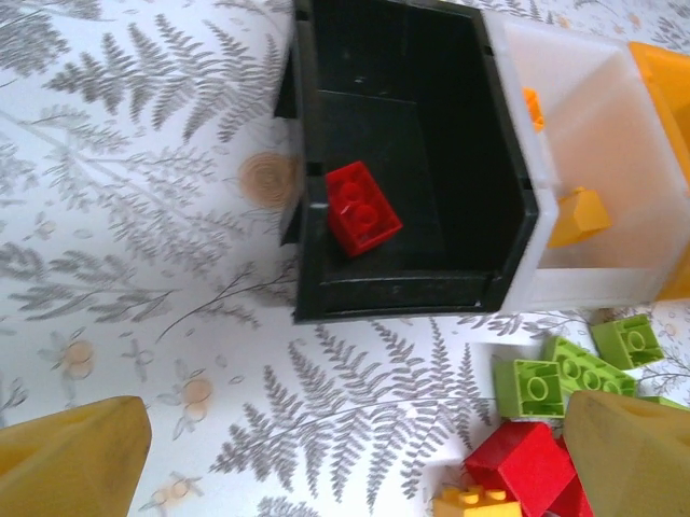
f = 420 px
If the orange lego at (478,501) should be pushed away from the red lego at (362,221), do the fingers go on its right or left side in the camera image?
left

If this image were spun half a turn, would the gripper appear left of the orange lego at (478,501)?
no

Which side of centre would the white bin at (602,142) appear on in a copy of this photo wrongly mirrored left-to-right twice, left or right?
right

